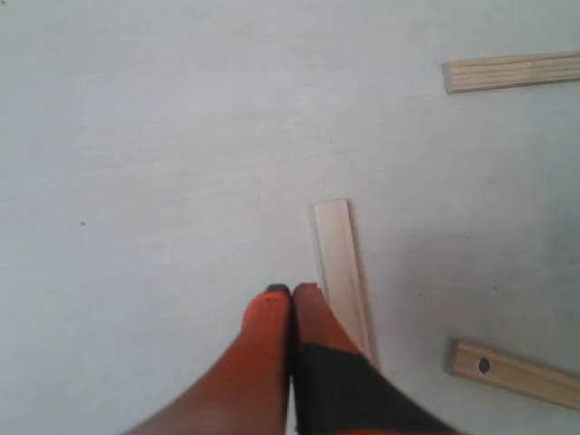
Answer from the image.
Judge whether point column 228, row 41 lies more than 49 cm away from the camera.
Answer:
Nope
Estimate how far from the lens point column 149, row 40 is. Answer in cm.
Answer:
23.3 cm
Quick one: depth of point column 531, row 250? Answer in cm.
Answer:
27.8 cm
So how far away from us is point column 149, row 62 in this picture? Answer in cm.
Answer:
23.1 cm
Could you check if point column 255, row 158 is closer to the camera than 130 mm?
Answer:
Nope
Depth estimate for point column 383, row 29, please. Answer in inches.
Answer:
10.7 in
